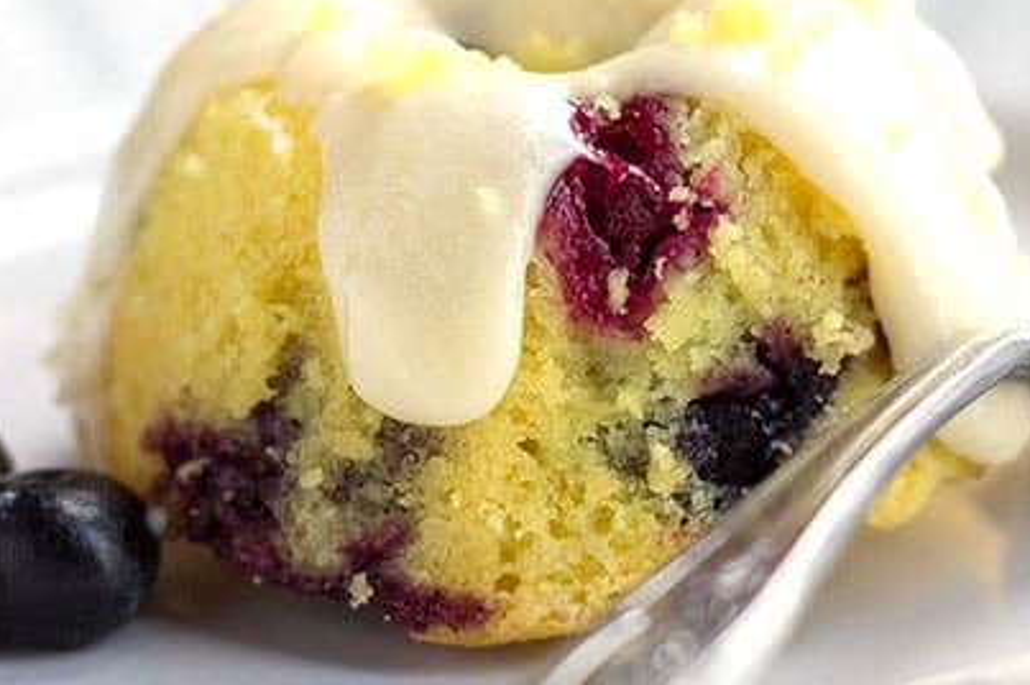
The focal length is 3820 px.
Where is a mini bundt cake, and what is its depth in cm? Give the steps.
Location: (532, 251)
Opposite edges: (65, 389), (977, 113)
Size in the image = sqrt((977 - 65)^2 + (389 - 113)^2) = 953 px
Actual size: about 6.7 cm
Distance = focal length * actual size / size in the image = 3820 * 6.7 / 953 = 26.9 cm
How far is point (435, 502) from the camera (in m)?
0.264
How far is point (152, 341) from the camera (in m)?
0.280
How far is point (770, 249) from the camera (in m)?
0.267
